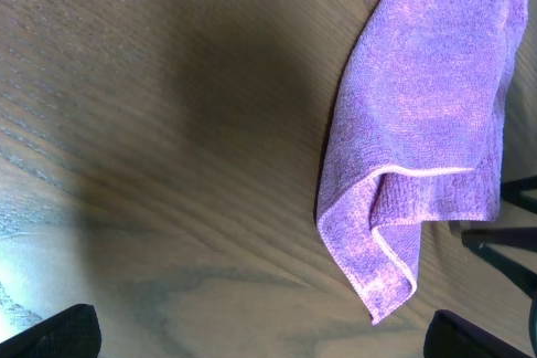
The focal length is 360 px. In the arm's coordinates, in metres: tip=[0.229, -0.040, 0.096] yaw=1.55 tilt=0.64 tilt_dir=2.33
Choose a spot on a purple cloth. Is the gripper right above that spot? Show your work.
Purple cloth: at (412, 167)
Going straight down, the gripper lands at: (162, 257)
Gap right in the image: about 0.148 m
Gap up in the image: about 0.052 m
Image right, in the arm's axes = (cos(yaw), sin(yaw)) = (cos(1.55), sin(1.55)) = (0.021, 1.000)
Image up, in the arm's axes = (-sin(yaw), cos(yaw)) = (-1.000, 0.021)
Move = gap right * image right + gap up * image up = 0.148 * (0.021, 1.000) + 0.052 * (-1.000, 0.021) = (-0.049, 0.149) m
Target = tip + move = (0.229, -0.040) + (-0.049, 0.149) = (0.180, 0.109) m
Length of the move = sqrt((-0.049)^2 + 0.149^2) = 0.157 m
Lined up (within 0.02 m)? 0.157 >= 0.02, so no
